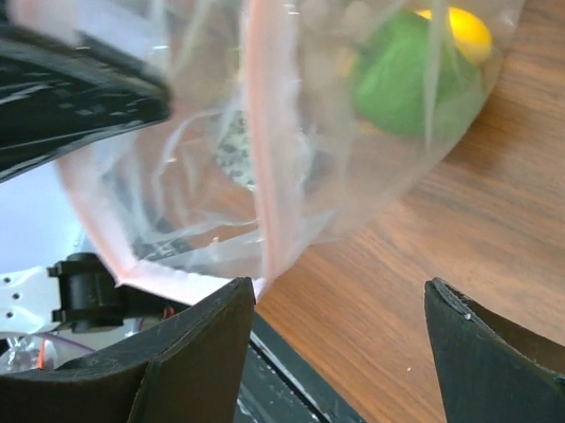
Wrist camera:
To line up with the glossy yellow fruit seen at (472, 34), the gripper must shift right.
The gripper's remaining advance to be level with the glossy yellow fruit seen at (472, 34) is 20.7 centimetres.
